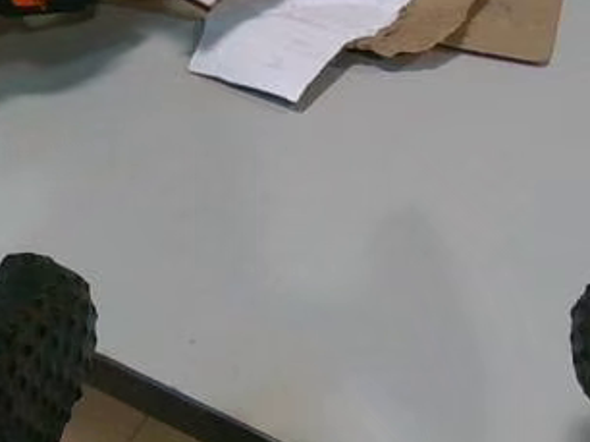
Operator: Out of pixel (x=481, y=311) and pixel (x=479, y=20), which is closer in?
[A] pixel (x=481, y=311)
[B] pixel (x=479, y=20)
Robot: A
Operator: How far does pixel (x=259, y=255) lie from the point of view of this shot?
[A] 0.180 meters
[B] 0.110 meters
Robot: A
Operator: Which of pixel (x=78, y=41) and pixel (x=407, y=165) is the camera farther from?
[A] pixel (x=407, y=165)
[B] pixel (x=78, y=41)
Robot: B
